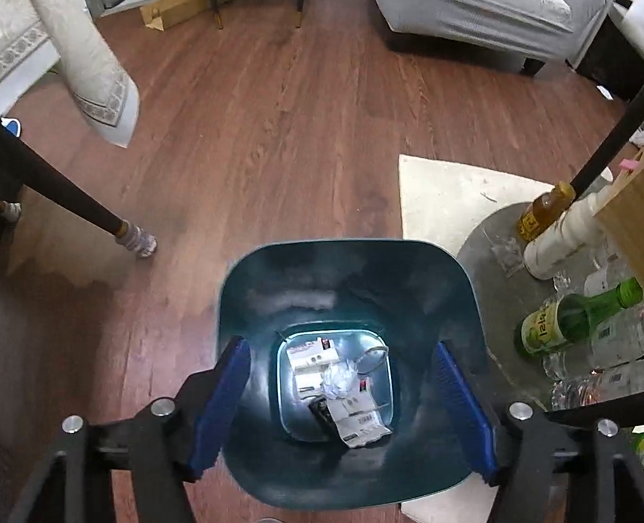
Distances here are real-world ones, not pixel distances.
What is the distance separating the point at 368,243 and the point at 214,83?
0.786 m

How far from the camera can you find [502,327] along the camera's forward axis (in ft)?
1.330

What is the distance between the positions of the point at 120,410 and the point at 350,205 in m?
0.589

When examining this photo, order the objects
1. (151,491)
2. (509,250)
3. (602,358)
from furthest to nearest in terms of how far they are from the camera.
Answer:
1. (509,250)
2. (602,358)
3. (151,491)

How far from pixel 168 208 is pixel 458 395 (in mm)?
669

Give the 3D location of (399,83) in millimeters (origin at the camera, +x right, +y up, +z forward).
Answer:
(212, 503, 813)

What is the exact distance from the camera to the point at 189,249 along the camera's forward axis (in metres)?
0.592

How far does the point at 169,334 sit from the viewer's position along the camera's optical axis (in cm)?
52.5

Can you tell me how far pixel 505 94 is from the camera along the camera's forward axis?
83.8 centimetres

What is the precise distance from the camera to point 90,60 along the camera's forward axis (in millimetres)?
221

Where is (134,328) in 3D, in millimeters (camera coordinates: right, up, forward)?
(-344, -122, 525)

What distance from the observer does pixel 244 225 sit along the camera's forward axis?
2.015 ft

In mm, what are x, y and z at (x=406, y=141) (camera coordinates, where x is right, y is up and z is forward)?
(195, 279, 714)

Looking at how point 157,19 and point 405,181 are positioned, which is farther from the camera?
point 157,19

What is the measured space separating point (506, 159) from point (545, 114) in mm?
363

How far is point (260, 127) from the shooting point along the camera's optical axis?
2.371 ft

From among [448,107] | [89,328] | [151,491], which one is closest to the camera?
[151,491]

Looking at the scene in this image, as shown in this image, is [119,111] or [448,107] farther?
[448,107]

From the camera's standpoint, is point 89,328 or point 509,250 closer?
point 509,250

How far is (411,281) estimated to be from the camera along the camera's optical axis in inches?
13.87

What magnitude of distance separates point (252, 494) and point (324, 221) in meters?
0.497

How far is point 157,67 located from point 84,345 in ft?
2.885

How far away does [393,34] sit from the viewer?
0.934 metres
